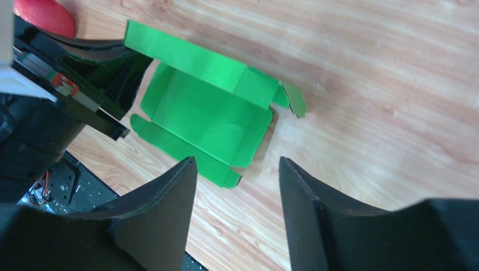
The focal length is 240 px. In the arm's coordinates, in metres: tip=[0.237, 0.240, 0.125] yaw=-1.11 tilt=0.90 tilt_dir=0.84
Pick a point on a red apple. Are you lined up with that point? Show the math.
Red apple: at (42, 12)
Spot straight below the gripper: (278, 145)
Offset right in the image ≈ -0.309 m
Offset up in the image ≈ 0.172 m
Image right, in the arm's axes = (cos(yaw), sin(yaw)) = (cos(-1.11), sin(-1.11)) = (0.445, -0.896)
Image up, in the arm's axes = (-sin(yaw), cos(yaw)) = (0.896, 0.445)
Move = offset right × image right + offset up × image up = -0.309 × (0.445, -0.896) + 0.172 × (0.896, 0.445) = (0.017, 0.353) m
New position = tip + move = (0.237, 0.240) + (0.017, 0.353) = (0.254, 0.593) m
Length of the move = √(0.017² + 0.353²) = 0.353 m
Lined up (within 0.02 m)? 0.353 ≥ 0.02, so no
